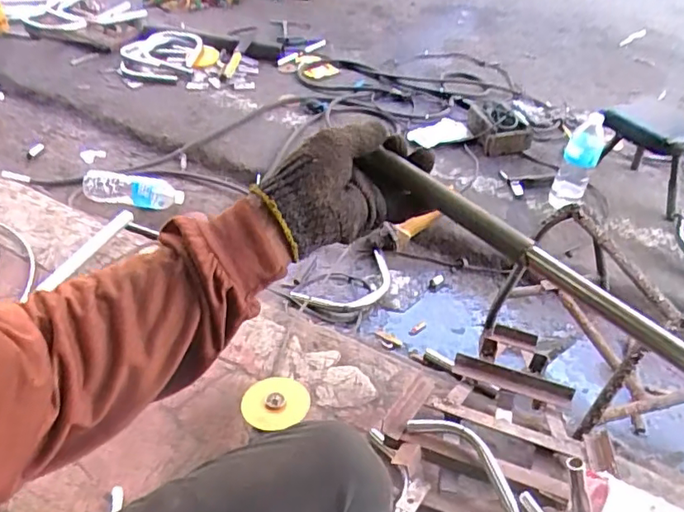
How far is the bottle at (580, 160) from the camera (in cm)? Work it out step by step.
Edges: (598, 112), (558, 209)
Actual span: about 26.6 cm
Span in the image = sqrt((598 - 558)^2 + (209 - 112)^2) = 105 px
Focal length: about 560 px
Depth = focal length * actual span / span in the image = 560 * 26.6 / 105 = 141.9 cm
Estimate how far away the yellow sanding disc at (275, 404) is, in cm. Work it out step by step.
Edges: (240, 404), (310, 404)
Actual span: about 10.4 cm
Span in the image = 310 - 240 = 70 px
Depth = focal length * actual span / span in the image = 560 * 10.4 / 70 = 83.2 cm
